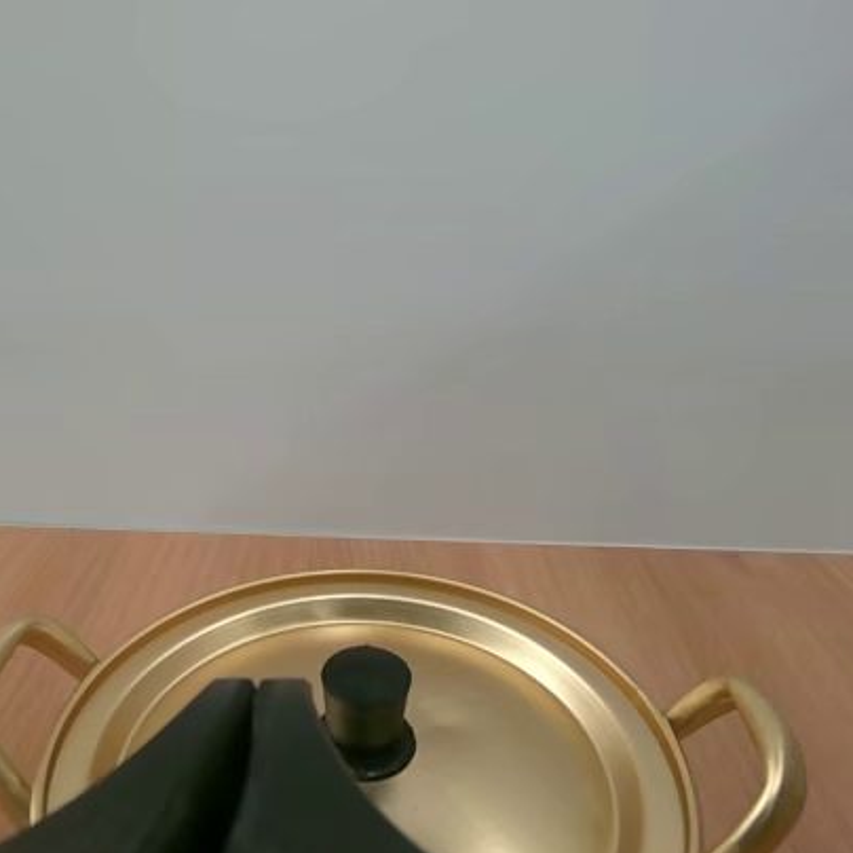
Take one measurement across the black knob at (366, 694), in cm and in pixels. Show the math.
Actual size ≈ 3.3 cm
Edges: (364, 647), (372, 780)
Apparent size = sqrt((372 - 364)^2 + (780 - 647)^2) = 133 px
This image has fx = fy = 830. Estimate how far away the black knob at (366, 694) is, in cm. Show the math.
Distance from the camera = focal length * actual size / apparent size = 830 * 3.3 / 133 = 20.6 cm
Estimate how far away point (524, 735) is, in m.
0.230
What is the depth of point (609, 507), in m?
0.436
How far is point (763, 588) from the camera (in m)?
0.412
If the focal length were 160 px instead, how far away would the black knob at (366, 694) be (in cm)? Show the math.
Distance from the camera = focal length * actual size / apparent size = 160 * 3.3 / 133 = 4.0 cm
